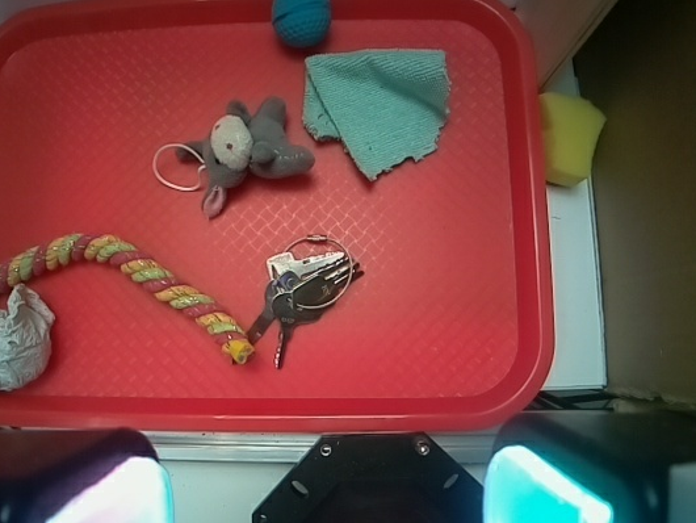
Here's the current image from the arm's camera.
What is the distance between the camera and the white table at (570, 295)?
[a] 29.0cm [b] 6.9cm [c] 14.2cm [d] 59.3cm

a

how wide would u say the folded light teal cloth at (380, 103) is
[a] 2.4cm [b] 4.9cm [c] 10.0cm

c

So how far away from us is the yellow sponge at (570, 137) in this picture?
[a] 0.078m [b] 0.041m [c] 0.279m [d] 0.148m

c

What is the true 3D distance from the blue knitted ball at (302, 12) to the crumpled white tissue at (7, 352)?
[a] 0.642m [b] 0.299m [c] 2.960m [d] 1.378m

b

